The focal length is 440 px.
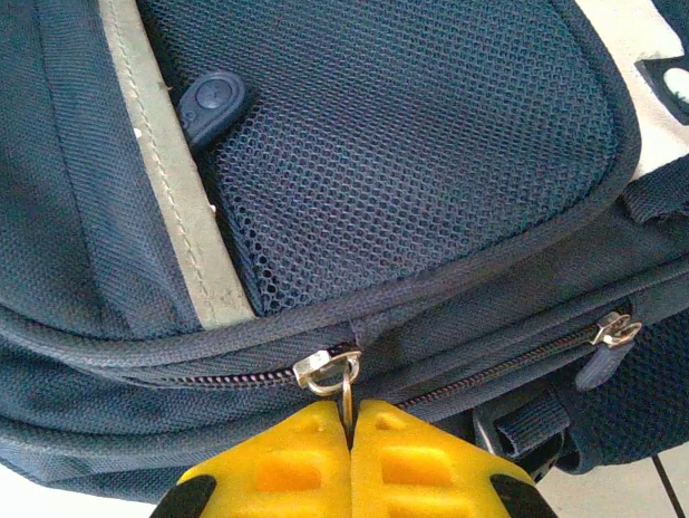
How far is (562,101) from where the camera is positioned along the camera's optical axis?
0.10m

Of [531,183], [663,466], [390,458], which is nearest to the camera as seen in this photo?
[390,458]

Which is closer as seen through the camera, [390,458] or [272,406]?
[390,458]

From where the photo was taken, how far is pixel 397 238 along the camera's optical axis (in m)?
0.08

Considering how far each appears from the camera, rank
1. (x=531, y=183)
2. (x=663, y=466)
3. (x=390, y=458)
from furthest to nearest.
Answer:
(x=663, y=466) → (x=531, y=183) → (x=390, y=458)

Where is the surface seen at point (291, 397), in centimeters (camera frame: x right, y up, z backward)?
(-1.1, -2.9, -9.3)

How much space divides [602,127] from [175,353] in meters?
0.10

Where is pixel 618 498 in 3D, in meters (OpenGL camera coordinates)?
(0.136, -0.119, -0.217)

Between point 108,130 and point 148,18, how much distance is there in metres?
0.04

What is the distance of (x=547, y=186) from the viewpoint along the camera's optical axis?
9.0 cm

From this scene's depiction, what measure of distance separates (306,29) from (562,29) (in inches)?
2.40

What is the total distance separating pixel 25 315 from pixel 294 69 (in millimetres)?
74

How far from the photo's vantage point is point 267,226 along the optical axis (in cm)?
8.4

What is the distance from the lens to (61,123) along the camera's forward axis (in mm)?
99

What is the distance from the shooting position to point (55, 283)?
81 millimetres

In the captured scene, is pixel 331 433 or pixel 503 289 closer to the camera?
pixel 331 433

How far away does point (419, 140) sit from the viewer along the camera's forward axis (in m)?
0.09

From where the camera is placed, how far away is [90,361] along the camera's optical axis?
0.07 m

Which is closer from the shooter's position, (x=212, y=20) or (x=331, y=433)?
(x=331, y=433)

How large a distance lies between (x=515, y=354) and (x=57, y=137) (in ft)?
0.39

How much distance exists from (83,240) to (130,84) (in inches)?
1.38

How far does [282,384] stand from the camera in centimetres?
8.9

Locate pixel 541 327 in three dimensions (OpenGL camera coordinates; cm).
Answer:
(4.5, -1.6, -10.1)
